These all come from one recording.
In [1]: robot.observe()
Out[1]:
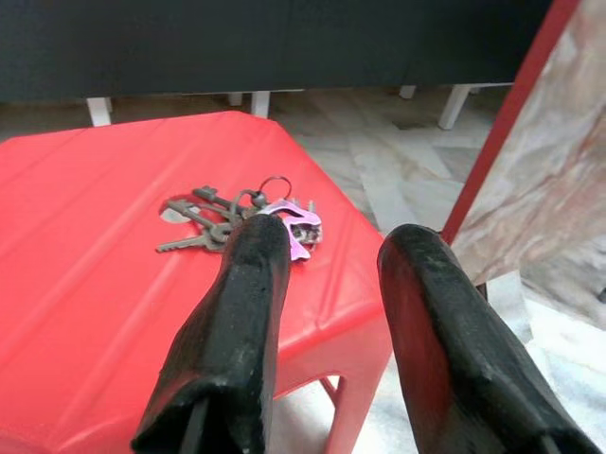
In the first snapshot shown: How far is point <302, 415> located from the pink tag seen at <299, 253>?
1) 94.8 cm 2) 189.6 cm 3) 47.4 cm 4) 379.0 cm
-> 3
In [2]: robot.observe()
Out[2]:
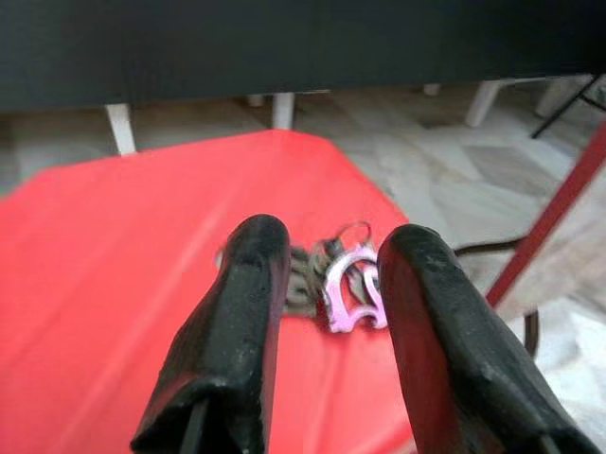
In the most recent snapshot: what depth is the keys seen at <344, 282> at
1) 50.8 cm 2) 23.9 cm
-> 2
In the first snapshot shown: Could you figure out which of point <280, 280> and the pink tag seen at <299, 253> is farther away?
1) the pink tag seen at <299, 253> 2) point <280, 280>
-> 1
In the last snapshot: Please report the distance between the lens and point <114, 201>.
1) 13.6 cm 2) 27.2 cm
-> 2
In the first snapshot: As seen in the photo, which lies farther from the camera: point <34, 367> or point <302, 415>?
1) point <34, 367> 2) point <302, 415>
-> 2
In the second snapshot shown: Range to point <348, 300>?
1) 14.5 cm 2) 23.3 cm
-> 2
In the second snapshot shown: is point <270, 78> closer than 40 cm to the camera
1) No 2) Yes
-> 1
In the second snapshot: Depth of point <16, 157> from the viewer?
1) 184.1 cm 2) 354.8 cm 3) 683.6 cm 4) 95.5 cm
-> 4
